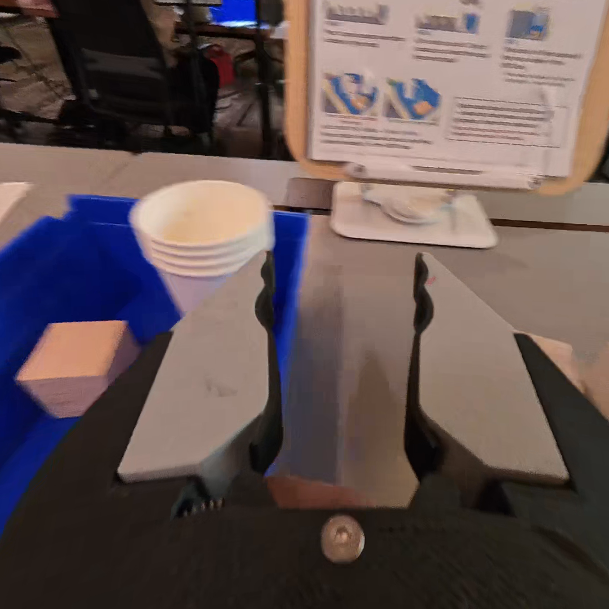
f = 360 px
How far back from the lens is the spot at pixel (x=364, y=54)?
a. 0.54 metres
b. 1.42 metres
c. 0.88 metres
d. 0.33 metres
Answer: d. 0.33 metres
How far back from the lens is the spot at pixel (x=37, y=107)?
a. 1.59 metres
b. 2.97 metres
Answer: b. 2.97 metres
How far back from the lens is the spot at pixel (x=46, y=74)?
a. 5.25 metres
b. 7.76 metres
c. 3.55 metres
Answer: c. 3.55 metres
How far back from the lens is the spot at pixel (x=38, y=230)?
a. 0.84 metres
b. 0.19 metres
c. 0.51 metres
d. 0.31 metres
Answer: d. 0.31 metres
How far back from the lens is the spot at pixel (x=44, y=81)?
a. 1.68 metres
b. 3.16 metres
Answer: b. 3.16 metres
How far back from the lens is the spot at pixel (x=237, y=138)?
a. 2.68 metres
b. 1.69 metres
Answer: a. 2.68 metres
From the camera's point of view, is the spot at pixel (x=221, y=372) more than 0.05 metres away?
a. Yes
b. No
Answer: a. Yes
